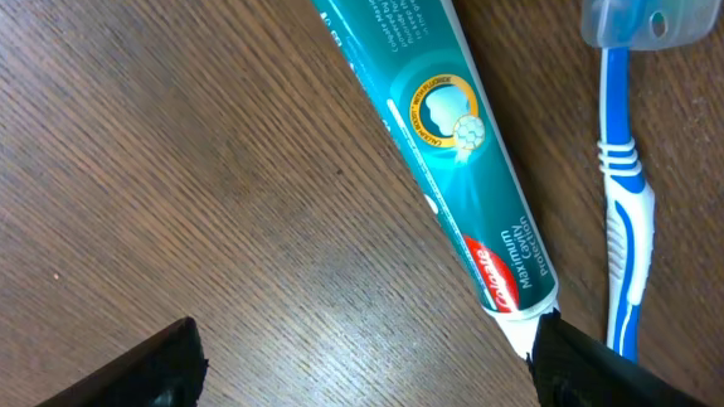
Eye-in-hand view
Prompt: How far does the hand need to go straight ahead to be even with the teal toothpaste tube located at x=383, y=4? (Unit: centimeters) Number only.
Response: 2.0

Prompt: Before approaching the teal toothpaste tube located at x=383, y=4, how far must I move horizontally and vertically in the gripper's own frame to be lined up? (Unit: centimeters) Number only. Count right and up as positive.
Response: (0.3, 7.0)

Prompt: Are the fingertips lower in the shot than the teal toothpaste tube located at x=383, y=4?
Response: yes

